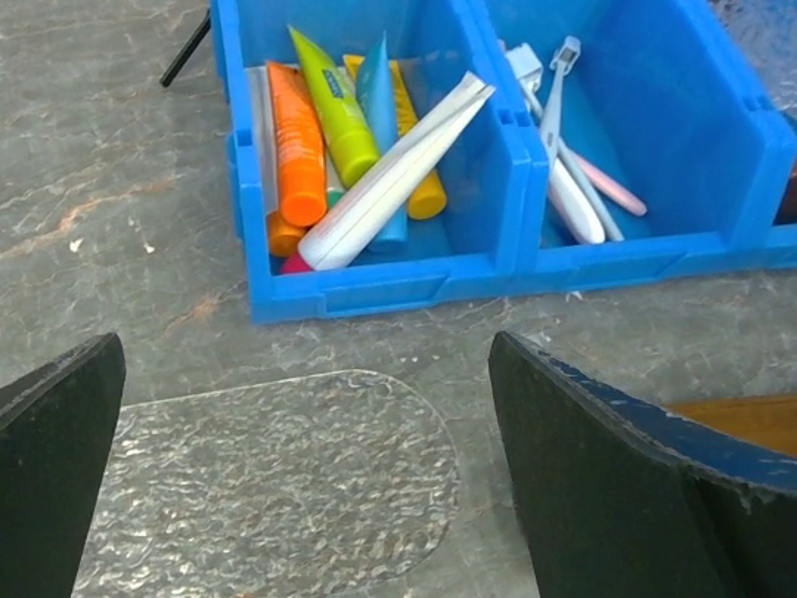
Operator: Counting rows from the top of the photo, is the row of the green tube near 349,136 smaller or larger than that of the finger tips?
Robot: Smaller
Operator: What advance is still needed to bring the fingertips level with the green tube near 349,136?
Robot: 23.4 cm
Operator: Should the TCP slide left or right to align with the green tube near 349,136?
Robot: Right
